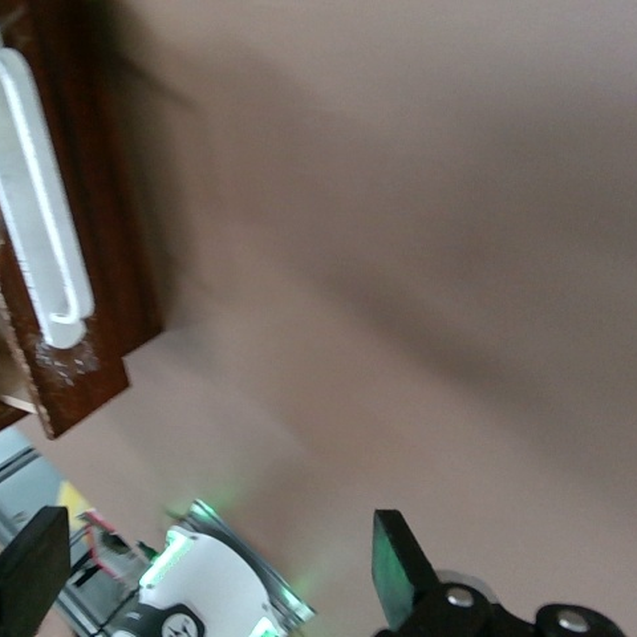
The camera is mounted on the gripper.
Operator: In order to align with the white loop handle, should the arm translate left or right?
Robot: left
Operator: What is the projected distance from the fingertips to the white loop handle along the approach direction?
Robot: 20.0 centimetres
